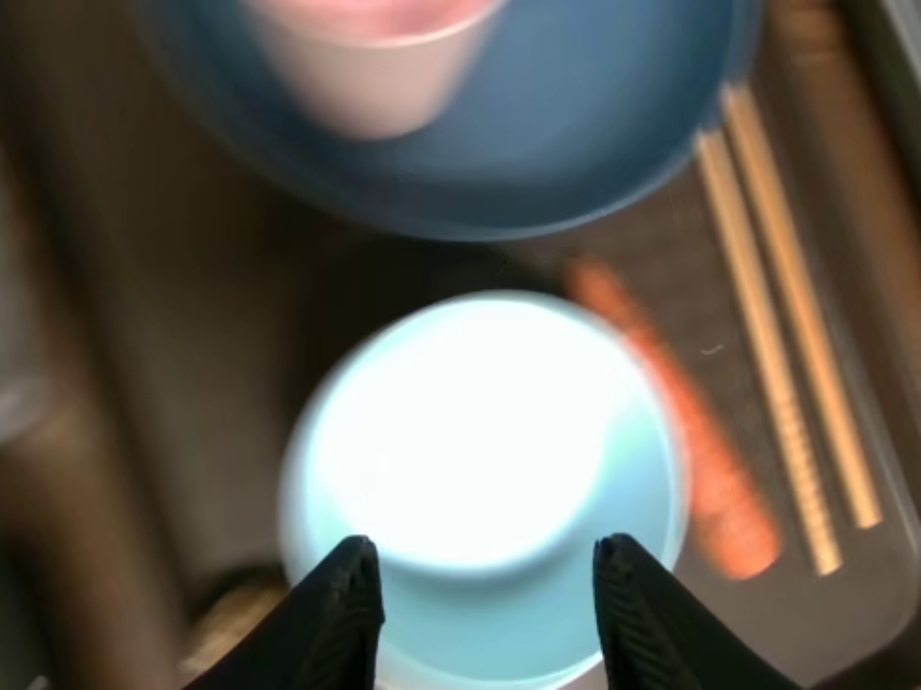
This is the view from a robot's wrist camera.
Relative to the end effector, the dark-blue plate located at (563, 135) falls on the right.
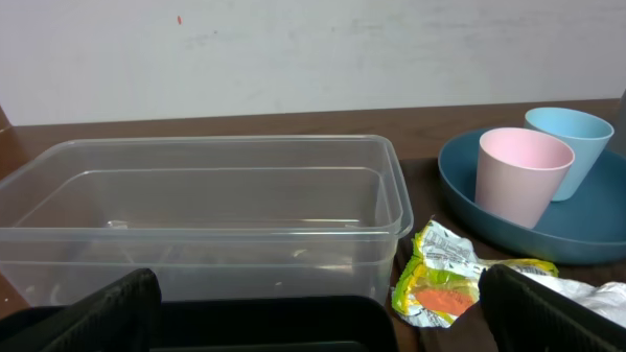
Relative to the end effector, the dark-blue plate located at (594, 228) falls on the right.
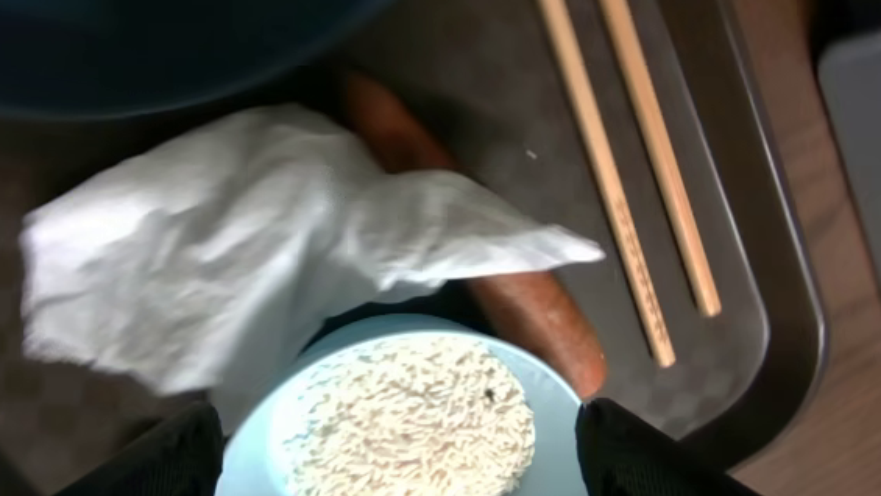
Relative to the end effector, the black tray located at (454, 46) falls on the right.
